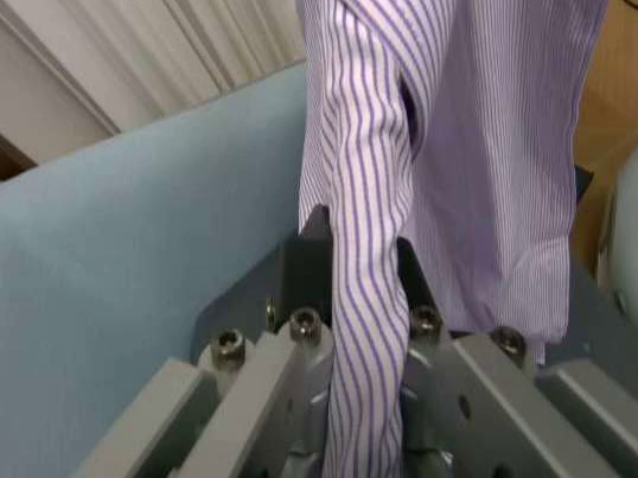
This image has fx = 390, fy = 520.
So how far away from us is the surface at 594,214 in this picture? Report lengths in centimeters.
89.0 centimeters
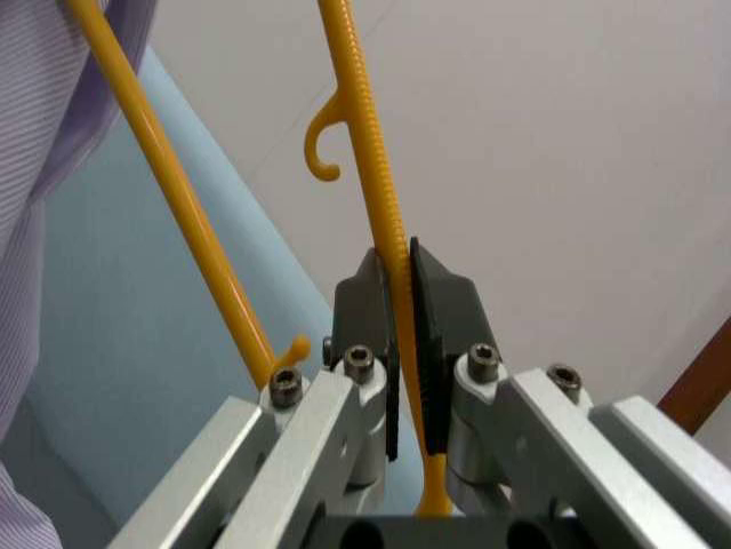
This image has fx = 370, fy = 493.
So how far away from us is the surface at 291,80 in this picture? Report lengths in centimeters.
66.3 centimeters
